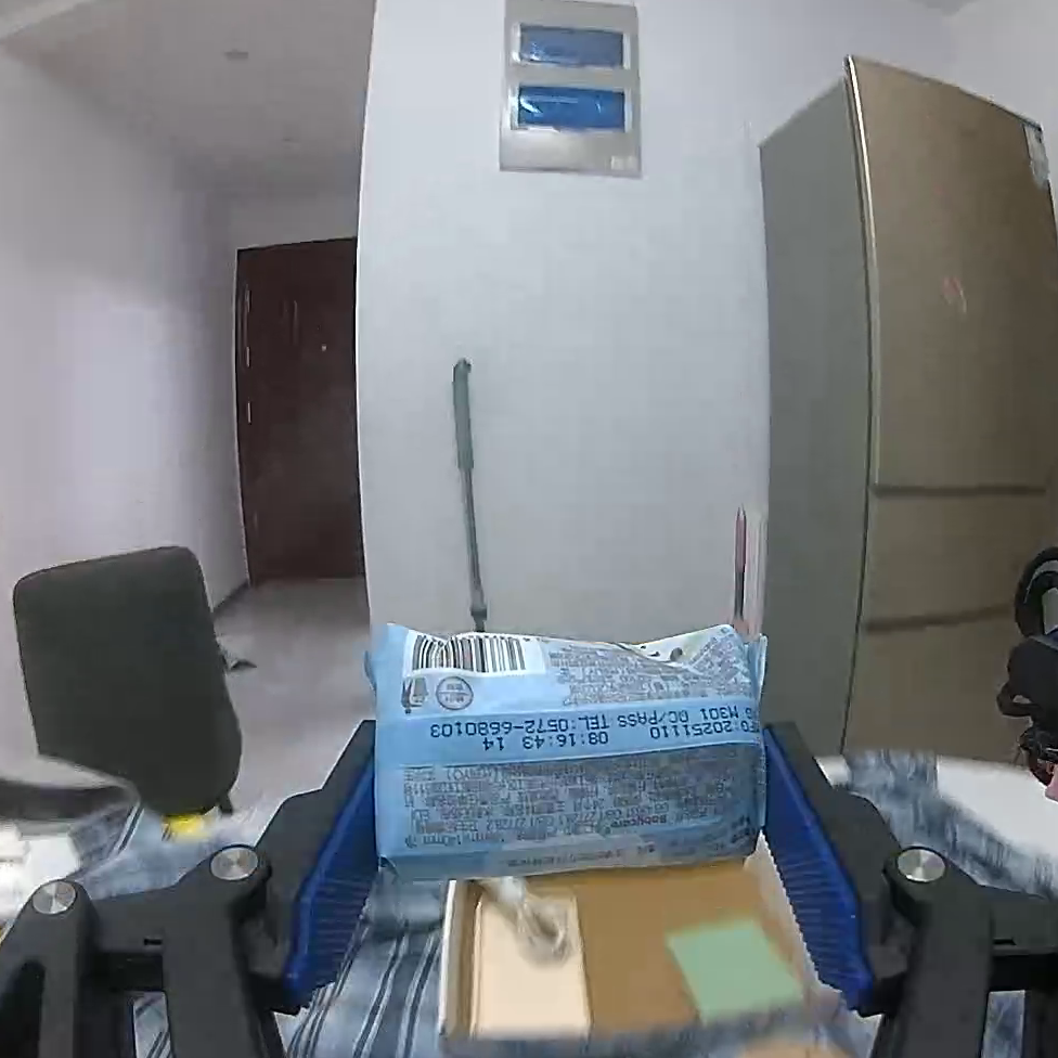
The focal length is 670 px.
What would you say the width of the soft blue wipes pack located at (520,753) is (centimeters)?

3.8 cm

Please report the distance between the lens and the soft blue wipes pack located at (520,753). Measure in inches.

4.0 in

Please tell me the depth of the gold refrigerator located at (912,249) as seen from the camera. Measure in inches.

39.0 in

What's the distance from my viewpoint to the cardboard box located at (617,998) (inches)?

14.5 in

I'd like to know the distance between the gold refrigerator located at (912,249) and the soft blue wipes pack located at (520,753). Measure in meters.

1.226 m

